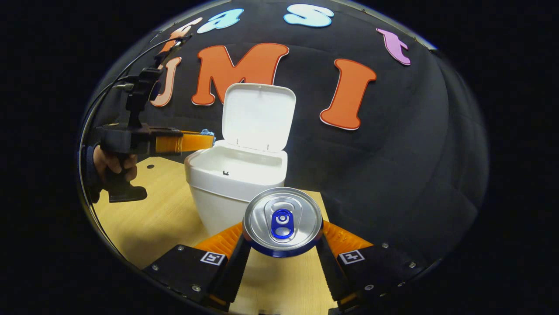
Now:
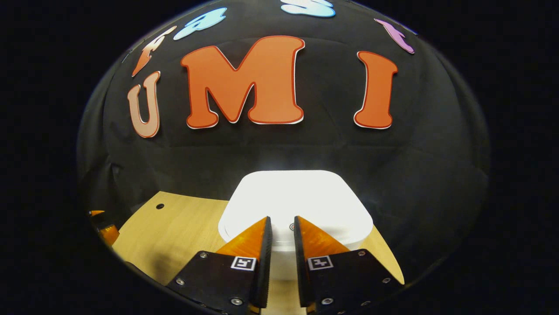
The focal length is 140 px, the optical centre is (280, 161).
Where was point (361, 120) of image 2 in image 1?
[327, 118]
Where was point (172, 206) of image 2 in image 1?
[160, 168]
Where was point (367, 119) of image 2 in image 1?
[333, 118]
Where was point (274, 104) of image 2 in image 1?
hidden
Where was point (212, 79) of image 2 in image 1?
[216, 71]
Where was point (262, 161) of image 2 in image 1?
hidden
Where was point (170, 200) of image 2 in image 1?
[160, 163]
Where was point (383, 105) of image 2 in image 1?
[352, 108]
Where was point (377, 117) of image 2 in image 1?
[344, 118]
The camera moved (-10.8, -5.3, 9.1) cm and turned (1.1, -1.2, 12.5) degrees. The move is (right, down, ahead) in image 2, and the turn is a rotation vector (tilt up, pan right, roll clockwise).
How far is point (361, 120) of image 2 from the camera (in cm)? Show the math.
Match in image 1: (327, 118)
Lens distortion: too large to triangulate
Depth ≈ 35.1 cm
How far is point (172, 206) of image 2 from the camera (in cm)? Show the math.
Match in image 1: (160, 168)
Lens distortion: too large to triangulate
Depth ≈ 49.3 cm
